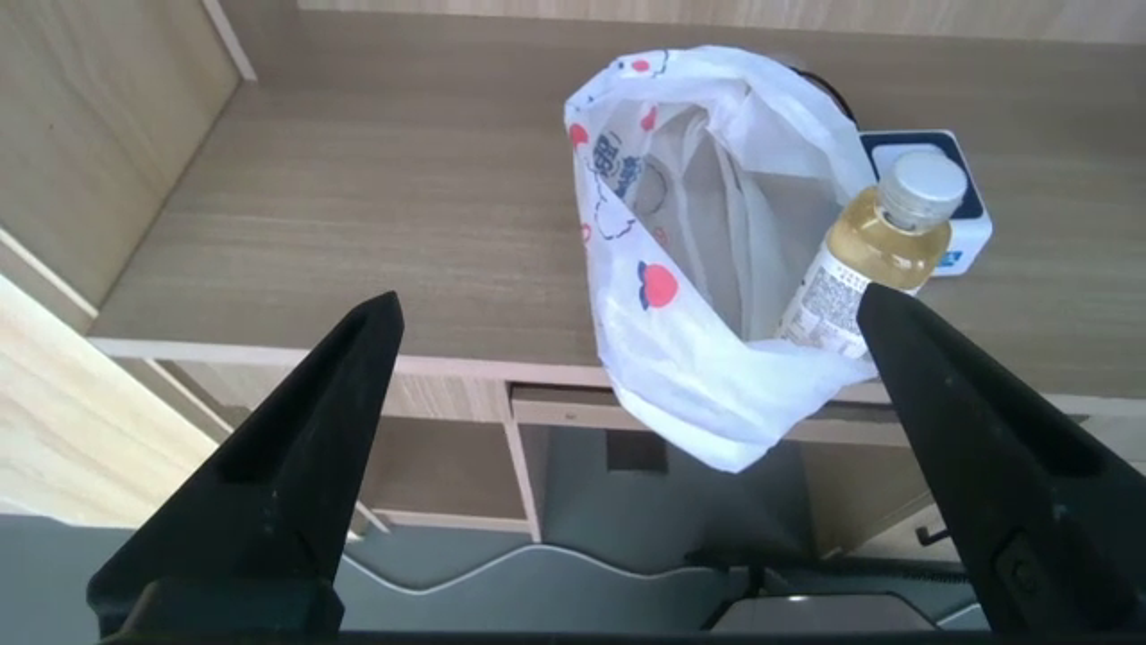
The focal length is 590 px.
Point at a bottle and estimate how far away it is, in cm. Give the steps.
Pixel: (889, 235)
Opposite edges: (833, 224), (918, 287)
Size in pixels = sqrt((918 - 833)**2 + (287 - 224)**2) = 106 px
True size ~ 5.7 cm
Distance from the camera = focal length * true size / size in pixels = 590 * 5.7 / 106 = 31.7 cm
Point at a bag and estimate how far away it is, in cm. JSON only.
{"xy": [722, 169], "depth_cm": 53.3}
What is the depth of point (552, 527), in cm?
104.2
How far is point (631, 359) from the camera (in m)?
0.374
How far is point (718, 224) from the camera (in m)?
0.503
